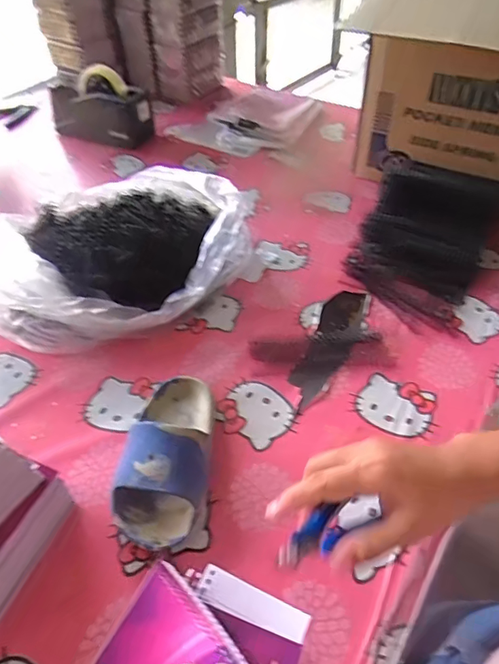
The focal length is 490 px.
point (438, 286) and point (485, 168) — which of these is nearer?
point (438, 286)

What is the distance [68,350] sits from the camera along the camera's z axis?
57.0 cm

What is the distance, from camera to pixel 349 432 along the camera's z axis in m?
0.503

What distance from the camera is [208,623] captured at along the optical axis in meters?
0.292

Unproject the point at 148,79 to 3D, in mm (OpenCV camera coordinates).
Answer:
(-237, -592, 1136)

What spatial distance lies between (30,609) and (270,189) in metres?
0.706

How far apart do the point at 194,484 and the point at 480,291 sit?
1.480 feet

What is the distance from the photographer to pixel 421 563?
15.67 inches

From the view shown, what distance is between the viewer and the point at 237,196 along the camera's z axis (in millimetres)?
636

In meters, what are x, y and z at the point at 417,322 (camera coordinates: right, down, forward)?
(0.208, -0.011, 0.603)

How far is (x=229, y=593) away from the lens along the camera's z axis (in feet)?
1.136

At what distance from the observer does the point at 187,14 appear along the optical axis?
3.365 feet

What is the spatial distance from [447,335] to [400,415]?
0.140 meters

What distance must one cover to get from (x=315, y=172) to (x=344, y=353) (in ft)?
1.447

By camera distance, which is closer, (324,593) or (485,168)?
(324,593)

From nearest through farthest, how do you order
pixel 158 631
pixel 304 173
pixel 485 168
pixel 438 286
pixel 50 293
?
pixel 158 631
pixel 50 293
pixel 438 286
pixel 485 168
pixel 304 173

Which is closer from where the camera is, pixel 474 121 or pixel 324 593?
pixel 324 593

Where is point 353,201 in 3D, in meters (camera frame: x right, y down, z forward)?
(0.172, -0.217, 0.804)

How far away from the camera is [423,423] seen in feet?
1.655

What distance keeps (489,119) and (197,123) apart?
56.1cm

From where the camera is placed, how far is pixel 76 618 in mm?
390

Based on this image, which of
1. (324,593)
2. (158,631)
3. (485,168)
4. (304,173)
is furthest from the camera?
(304,173)

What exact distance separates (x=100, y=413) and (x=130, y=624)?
0.240 metres
